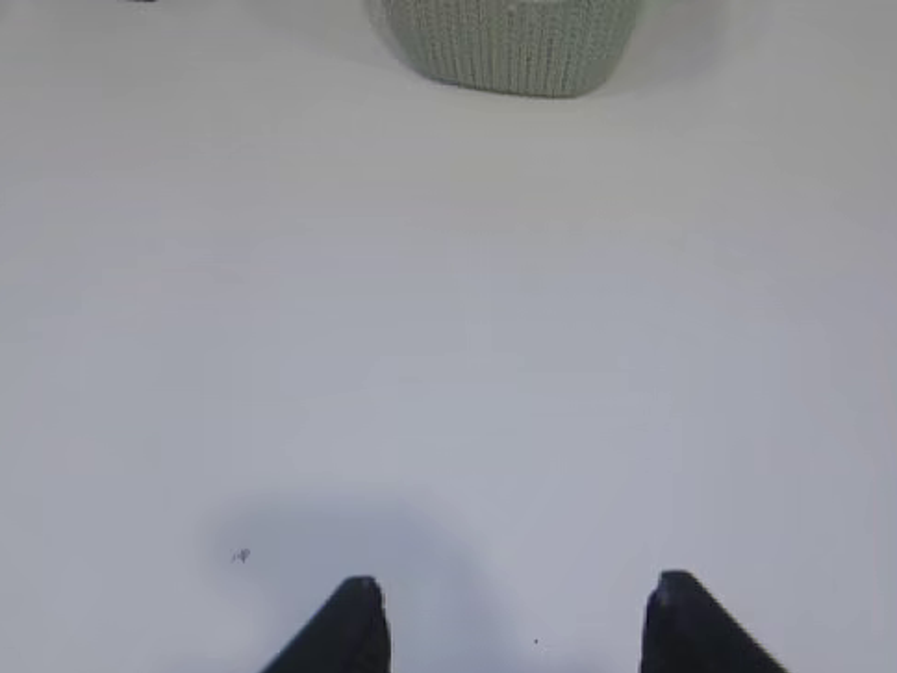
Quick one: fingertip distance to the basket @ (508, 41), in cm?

40.9

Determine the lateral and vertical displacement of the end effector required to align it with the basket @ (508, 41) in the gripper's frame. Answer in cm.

right: 0.6; up: 5.2

